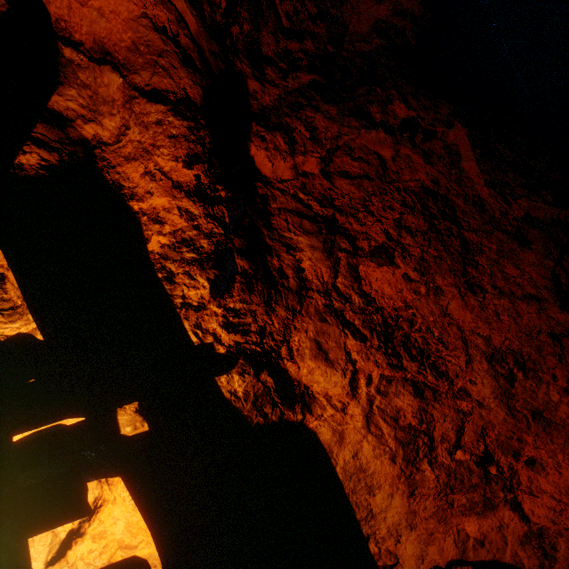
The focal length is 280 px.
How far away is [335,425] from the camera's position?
2.16m

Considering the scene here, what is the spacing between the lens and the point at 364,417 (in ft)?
6.98

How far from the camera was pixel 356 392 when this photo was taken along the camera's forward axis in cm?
215

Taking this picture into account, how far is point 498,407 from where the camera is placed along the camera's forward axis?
6.66 feet

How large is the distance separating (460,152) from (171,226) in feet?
7.60

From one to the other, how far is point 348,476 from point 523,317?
175cm

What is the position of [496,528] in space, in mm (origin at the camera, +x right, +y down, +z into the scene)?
(1403, 1615, 1883)

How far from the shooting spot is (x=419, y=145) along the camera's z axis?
2305 millimetres

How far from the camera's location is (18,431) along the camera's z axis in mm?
1503

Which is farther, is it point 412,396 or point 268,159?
point 268,159

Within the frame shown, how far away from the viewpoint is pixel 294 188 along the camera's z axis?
7.39 ft

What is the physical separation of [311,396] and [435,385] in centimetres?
92

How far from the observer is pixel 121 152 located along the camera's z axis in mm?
2004

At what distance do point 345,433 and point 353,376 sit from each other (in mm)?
427

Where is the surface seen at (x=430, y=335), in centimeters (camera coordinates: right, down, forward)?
(112, 39, 218)

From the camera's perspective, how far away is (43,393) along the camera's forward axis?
1.55 metres

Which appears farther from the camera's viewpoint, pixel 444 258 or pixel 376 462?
pixel 444 258

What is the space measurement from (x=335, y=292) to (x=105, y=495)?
214 cm

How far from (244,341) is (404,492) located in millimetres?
1556

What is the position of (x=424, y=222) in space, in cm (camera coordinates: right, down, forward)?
(110, -48, 223)
